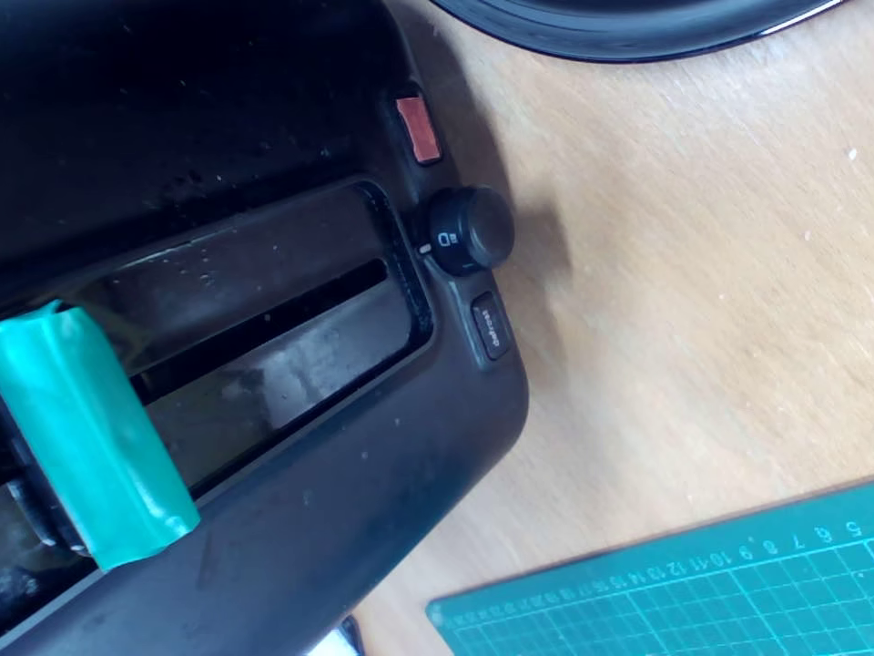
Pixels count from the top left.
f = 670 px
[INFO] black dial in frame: Yes.
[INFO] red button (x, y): (417, 127)
